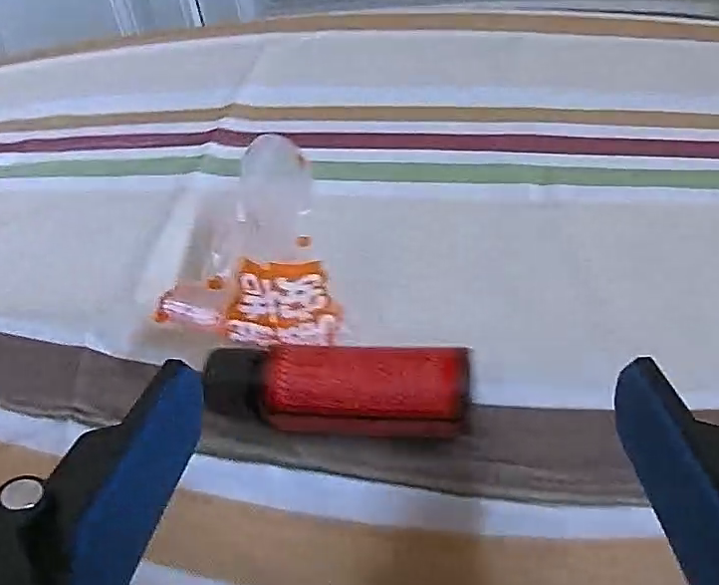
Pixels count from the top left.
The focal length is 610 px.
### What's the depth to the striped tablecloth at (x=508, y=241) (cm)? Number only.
20.5

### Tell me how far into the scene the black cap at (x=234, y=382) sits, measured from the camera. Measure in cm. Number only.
16.1

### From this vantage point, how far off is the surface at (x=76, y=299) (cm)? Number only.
21.5

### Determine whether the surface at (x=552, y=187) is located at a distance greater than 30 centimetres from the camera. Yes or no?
no

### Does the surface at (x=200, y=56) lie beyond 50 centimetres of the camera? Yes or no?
no

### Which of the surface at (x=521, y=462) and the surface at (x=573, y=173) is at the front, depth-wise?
surface at (x=521, y=462)

